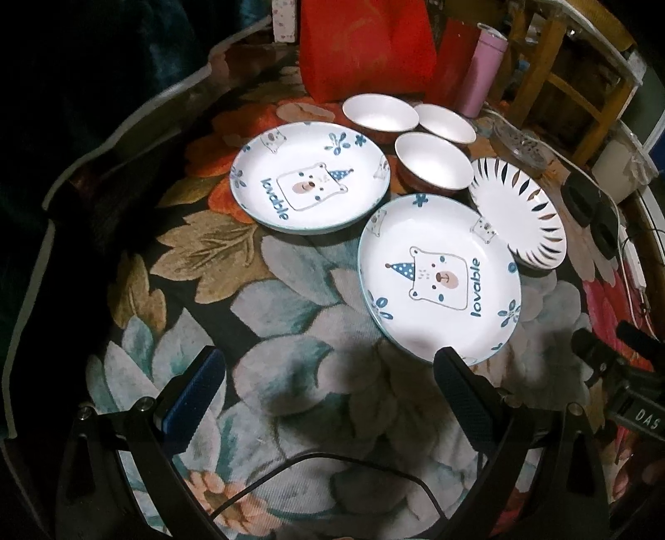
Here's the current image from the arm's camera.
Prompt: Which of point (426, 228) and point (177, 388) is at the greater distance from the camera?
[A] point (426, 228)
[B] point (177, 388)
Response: A

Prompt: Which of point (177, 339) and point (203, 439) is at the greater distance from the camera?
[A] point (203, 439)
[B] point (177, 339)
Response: B

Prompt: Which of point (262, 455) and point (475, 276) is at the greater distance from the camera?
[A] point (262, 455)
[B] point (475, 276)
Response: B

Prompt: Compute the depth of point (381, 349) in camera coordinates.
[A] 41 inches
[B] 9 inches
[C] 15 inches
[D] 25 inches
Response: B

